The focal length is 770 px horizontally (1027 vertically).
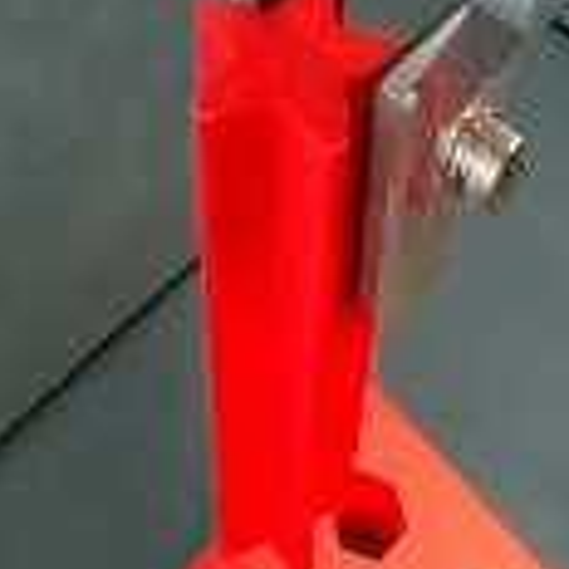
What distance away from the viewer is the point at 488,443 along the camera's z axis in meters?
0.434

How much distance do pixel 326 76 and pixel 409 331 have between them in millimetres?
356

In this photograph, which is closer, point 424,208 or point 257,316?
point 424,208

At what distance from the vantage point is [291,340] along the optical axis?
145 millimetres

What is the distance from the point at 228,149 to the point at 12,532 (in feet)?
1.071

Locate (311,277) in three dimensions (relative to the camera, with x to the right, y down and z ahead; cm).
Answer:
(0.5, -0.1, 13.3)

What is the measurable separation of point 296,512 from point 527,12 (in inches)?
3.77

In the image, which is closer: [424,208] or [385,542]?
[424,208]

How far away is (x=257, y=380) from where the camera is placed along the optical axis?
0.156m

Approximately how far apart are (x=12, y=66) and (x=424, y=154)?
35.7cm

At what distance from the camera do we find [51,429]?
434 millimetres

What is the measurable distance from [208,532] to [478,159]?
31.7 centimetres

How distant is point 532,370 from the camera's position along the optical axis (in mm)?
460

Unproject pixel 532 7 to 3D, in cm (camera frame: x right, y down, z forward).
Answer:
(3.5, -2.9, 11.1)

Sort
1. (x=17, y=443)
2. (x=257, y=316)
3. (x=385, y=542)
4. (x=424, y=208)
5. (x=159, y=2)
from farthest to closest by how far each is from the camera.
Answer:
(x=159, y=2)
(x=17, y=443)
(x=385, y=542)
(x=257, y=316)
(x=424, y=208)

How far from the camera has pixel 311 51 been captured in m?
0.131

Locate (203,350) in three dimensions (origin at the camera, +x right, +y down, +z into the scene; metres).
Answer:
(-0.048, 0.030, 0.462)

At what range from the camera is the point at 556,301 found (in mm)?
487

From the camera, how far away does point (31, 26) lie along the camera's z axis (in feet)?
1.416

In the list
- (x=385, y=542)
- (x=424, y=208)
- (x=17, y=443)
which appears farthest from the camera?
(x=17, y=443)

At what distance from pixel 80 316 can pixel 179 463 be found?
0.291 ft

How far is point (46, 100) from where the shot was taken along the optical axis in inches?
17.16

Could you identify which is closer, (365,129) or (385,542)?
(365,129)
